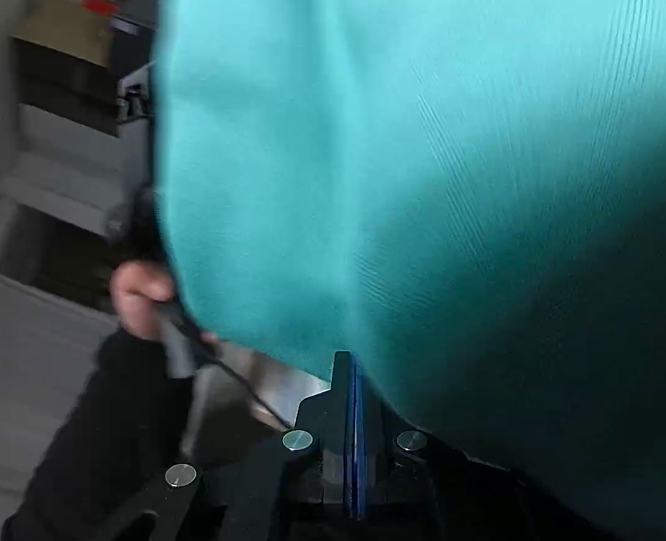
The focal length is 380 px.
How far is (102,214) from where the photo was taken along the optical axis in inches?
119.48

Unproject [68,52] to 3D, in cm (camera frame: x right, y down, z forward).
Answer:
(-180.4, -142.9, 176.5)

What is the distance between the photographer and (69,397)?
245.2 cm

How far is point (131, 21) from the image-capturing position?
1.50m

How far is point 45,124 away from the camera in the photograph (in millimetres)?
2450

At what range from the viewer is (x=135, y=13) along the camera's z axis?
1505 millimetres

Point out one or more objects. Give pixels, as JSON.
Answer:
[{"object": "teal garment", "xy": [502, 145]}]

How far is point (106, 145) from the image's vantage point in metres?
2.74

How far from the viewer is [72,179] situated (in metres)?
2.87

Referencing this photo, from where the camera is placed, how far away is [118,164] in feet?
9.69

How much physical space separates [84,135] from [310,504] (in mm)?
3533

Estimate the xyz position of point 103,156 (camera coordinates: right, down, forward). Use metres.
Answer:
(-2.068, -1.002, 2.843)
